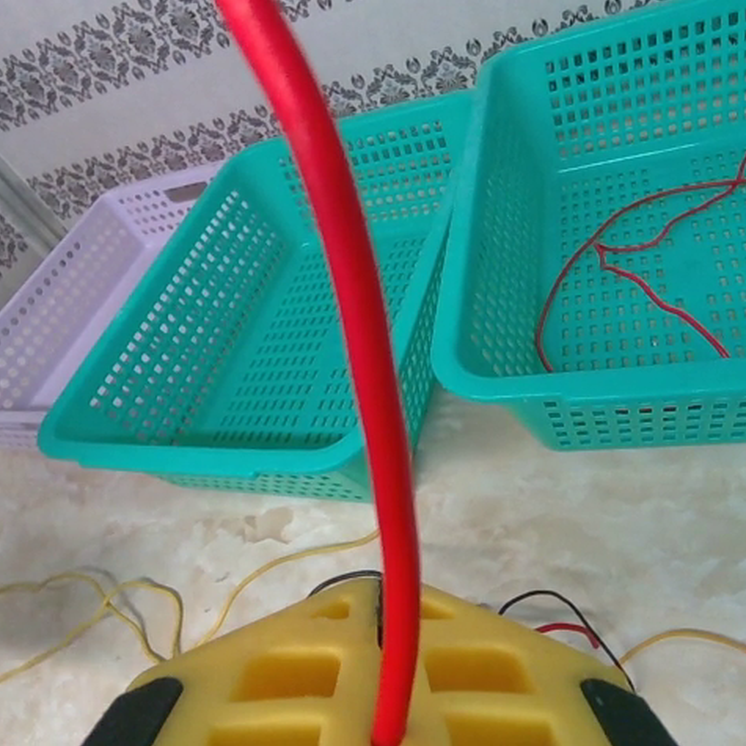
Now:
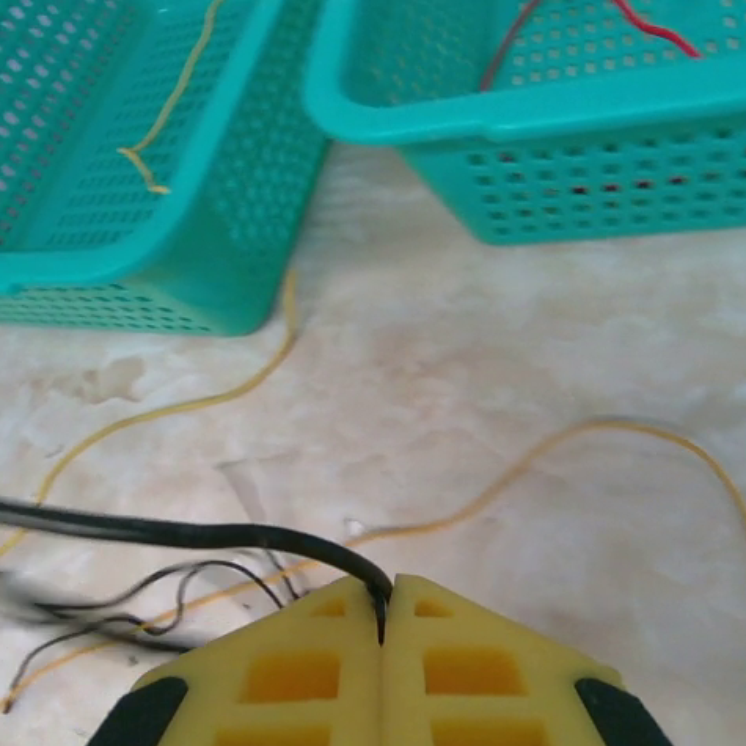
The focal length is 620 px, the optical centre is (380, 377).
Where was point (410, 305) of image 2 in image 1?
[496, 482]
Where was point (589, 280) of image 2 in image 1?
[631, 471]
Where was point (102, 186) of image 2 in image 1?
[261, 372]
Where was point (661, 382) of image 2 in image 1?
[685, 553]
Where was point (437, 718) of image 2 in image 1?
on the gripper
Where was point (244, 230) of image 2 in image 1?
hidden
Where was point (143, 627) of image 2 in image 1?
hidden
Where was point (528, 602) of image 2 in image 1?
hidden
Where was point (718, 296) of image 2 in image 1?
[728, 489]
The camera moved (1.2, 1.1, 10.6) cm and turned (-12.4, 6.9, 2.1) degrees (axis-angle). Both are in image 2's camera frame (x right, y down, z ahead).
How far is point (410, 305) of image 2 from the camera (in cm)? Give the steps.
In image 1: (496, 482)
Lens distortion: small
With the camera's turn undone = (496, 482) rotated by (12.4, -6.9, -2.1) degrees = (420, 343)
Parallax in y = 343 - 305 = 38 px
Pixels from centre = 343 - 377 = -34 px
Depth = (focal length * move down - pixels from centre * move ahead) / parallax = (620 * 1.1 - (-34) * 10.6) / 38 = (682 - (-360.4)) / 38 = 1042.4 / 38 = 27.4 cm
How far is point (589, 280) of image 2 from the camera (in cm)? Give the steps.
In image 1: (631, 471)
Lens distortion: small
With the camera's turn undone = (631, 471) rotated by (12.4, -6.9, -2.1) degrees = (547, 327)
Parallax in y = 327 - 280 = 47 px
Pixels from centre = 327 - 377 = -50 px
Depth = (focal length * move down - pixels from centre * move ahead) / parallax = (620 * 1.1 - (-50) * 10.6) / 47 = (682 - (-530)) / 47 = 1212 / 47 = 25.8 cm
